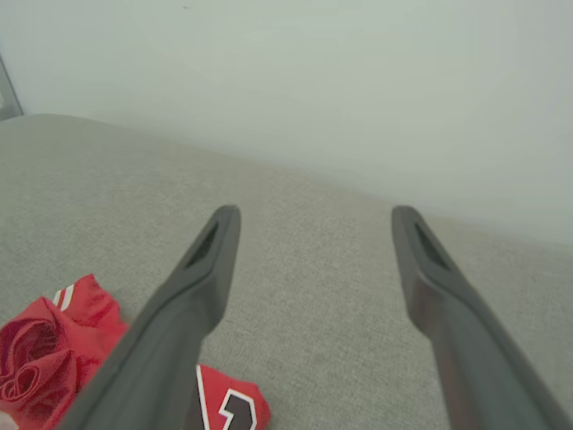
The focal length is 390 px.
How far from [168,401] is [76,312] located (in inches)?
11.10

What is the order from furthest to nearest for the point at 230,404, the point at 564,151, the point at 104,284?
1. the point at 564,151
2. the point at 104,284
3. the point at 230,404

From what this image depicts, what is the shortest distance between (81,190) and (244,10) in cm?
37.2

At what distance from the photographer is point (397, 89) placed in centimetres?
56.3

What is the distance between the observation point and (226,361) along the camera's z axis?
0.30 m

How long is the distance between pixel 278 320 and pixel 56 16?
0.85 meters

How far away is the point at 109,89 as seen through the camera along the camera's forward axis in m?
0.86

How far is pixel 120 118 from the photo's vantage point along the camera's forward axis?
35.22 inches

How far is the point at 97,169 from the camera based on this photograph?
51.6 cm

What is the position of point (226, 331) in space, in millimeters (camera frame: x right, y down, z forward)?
(-48, 93, 317)

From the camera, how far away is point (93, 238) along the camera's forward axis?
0.40m

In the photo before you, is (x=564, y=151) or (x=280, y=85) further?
(x=280, y=85)

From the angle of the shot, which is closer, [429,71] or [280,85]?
[429,71]

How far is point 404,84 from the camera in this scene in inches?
21.80

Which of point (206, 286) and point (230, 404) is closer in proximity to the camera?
point (206, 286)

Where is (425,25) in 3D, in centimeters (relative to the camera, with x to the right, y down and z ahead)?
(18.9, -25.8, 49.8)

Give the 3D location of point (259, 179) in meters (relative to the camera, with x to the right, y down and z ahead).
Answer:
(-0.035, -0.048, 0.510)

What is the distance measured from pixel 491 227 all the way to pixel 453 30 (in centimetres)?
32.1

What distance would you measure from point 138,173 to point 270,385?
0.34 metres

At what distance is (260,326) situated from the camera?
32.1cm

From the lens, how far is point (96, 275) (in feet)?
1.19

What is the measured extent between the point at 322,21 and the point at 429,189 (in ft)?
1.04

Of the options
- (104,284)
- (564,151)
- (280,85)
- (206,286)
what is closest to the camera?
(206,286)
